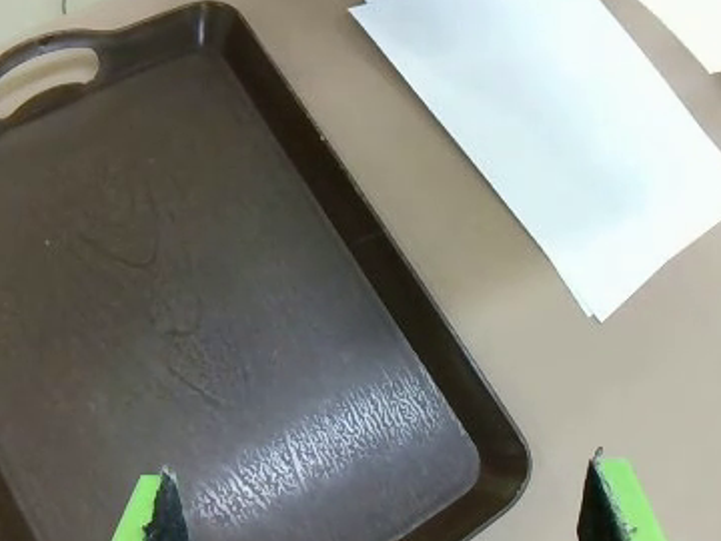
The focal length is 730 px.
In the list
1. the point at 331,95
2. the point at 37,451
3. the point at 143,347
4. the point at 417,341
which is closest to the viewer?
the point at 37,451

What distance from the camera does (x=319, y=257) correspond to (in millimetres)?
451

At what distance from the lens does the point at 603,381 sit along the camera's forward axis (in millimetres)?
468

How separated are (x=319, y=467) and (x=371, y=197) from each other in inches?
7.11

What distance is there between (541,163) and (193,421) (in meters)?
0.306

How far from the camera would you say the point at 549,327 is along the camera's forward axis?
0.474 meters

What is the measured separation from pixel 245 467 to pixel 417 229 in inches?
7.51

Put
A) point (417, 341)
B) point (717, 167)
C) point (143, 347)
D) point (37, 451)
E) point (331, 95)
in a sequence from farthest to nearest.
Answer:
point (717, 167)
point (331, 95)
point (417, 341)
point (143, 347)
point (37, 451)

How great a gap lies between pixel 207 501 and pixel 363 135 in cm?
26.3

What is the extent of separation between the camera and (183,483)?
0.386 meters

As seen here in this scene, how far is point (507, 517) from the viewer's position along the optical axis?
1.386 ft

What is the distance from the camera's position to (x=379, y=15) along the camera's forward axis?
53.8 centimetres

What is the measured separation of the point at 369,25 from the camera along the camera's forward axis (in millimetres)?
531

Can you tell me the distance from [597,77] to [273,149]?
0.282 m

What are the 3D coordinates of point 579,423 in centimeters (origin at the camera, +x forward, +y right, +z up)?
(45.4, 14.4, -10.1)

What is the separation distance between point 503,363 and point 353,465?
4.71 inches

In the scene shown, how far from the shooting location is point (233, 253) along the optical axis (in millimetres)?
440

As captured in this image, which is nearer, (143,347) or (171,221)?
(143,347)

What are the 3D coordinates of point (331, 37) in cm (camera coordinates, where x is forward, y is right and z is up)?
(52.1, -2.2, 17.3)

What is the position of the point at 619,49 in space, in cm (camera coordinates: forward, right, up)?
(58.3, 22.5, 19.2)

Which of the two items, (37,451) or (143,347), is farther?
(143,347)

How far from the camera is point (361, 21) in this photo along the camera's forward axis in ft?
1.741

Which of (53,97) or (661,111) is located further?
(661,111)
